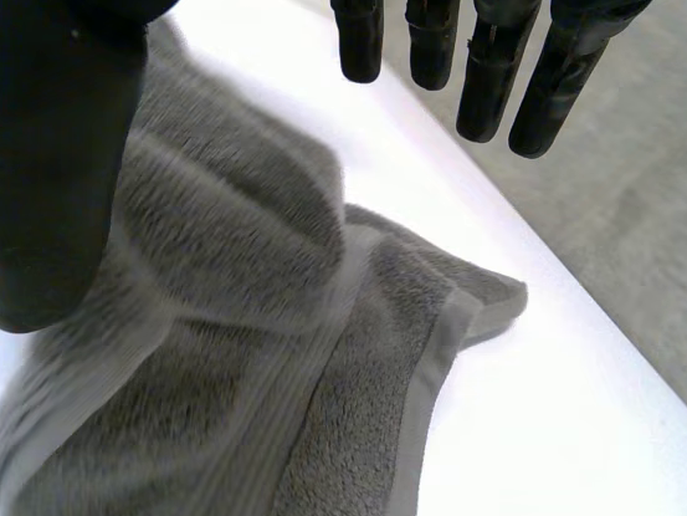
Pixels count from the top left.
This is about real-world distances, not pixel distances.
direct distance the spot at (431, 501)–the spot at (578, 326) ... 347 mm
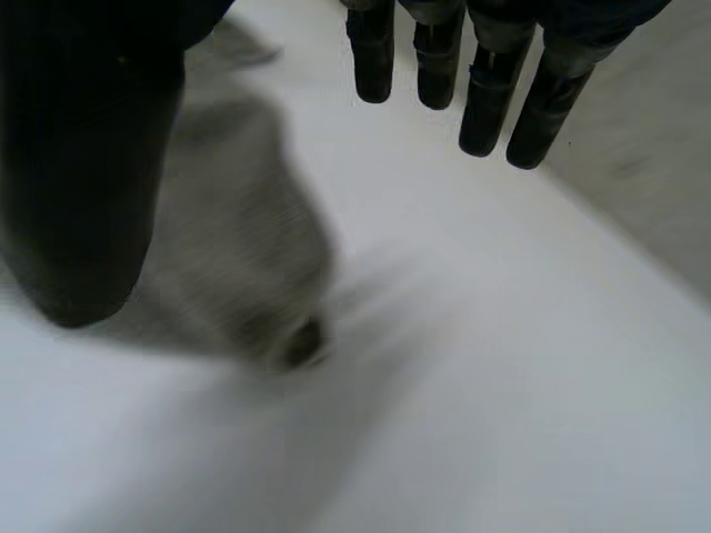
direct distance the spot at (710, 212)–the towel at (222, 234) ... 578 mm
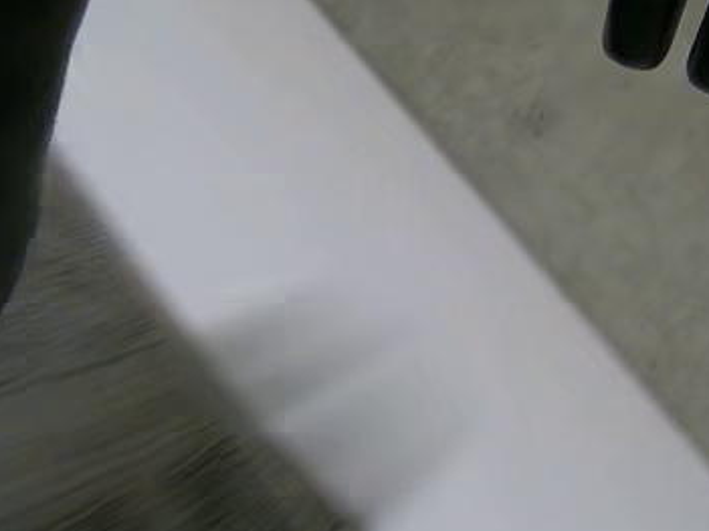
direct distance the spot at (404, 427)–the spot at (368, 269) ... 97 mm
